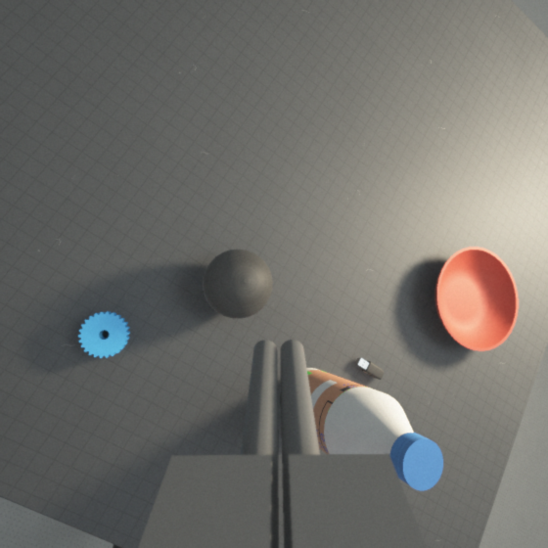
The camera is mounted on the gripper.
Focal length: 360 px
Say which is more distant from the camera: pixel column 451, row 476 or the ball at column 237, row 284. pixel column 451, row 476
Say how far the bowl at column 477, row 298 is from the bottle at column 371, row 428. 30.9 centimeters
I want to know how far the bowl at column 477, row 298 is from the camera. 46.9 centimeters
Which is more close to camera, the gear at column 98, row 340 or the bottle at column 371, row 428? the bottle
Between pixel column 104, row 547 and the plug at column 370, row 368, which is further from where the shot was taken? pixel column 104, row 547
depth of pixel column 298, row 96 42.2 centimeters
